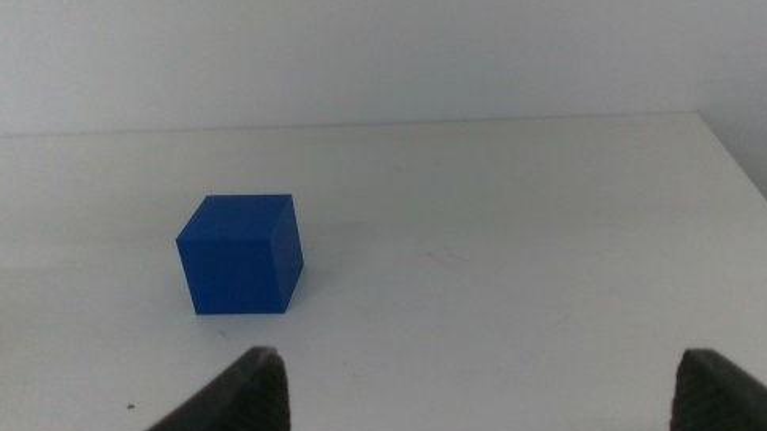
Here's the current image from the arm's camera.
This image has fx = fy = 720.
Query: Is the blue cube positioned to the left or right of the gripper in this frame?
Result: left
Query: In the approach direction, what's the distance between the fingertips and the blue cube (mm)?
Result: 255 millimeters
